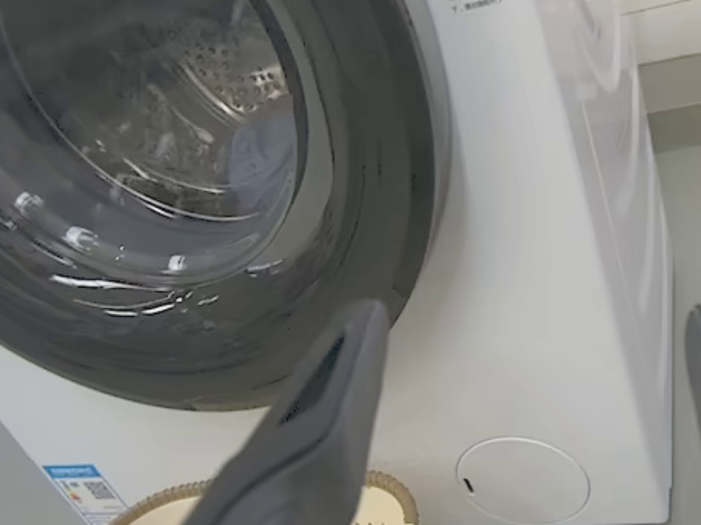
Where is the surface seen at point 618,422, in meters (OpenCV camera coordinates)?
(0.182, 0.111, 0.505)

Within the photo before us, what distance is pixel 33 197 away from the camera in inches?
23.85

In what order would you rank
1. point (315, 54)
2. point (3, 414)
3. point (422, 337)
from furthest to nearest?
point (3, 414) → point (422, 337) → point (315, 54)

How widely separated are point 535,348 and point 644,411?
0.301 ft

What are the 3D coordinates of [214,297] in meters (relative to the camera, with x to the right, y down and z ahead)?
(-0.088, 0.022, 0.541)

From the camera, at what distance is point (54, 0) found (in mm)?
546

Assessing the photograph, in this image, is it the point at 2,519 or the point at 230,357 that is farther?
the point at 2,519

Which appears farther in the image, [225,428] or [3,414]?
[3,414]

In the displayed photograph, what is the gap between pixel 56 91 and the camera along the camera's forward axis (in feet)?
1.983

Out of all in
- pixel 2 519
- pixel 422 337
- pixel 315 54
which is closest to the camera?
pixel 315 54

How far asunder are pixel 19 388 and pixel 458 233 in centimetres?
43.8

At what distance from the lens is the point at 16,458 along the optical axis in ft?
3.393

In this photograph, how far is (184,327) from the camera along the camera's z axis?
555 mm

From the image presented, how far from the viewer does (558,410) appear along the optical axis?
0.518m

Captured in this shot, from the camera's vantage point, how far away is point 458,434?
0.565 m

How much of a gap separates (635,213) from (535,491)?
229mm

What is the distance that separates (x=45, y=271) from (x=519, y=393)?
35.0 cm

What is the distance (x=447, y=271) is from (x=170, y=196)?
0.253 m

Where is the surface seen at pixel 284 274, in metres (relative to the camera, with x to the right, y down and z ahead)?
(-0.041, 0.007, 0.506)

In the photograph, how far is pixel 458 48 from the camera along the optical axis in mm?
399

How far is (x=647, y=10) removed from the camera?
1.029 m

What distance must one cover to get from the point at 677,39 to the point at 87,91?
0.837 meters
